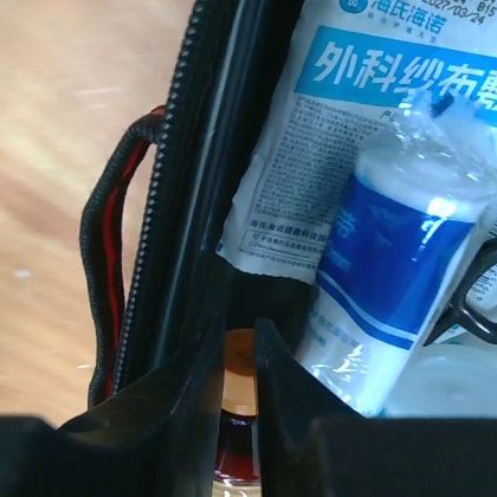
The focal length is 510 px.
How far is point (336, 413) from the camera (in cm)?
7.9
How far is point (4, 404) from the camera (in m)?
0.232
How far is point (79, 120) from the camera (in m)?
0.173
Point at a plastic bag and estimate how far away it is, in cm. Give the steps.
Location: (424, 187)
Edges: (336, 225), (459, 274)
Apparent size = √((459 - 336)² + (274 - 225)²) = 132 px
Actual size ≈ 3.6 cm
Distance from the camera = focal length × actual size / apparent size = 510 × 3.6 / 132 = 13.9 cm
